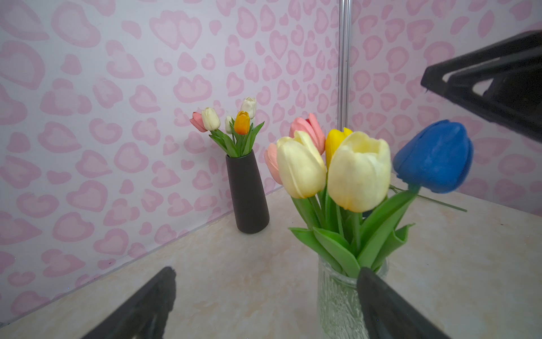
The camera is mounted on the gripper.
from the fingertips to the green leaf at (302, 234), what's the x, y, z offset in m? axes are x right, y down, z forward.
(0.029, -0.005, 0.048)
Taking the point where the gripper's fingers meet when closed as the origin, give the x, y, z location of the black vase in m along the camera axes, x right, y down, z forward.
(-0.032, 0.052, 0.404)
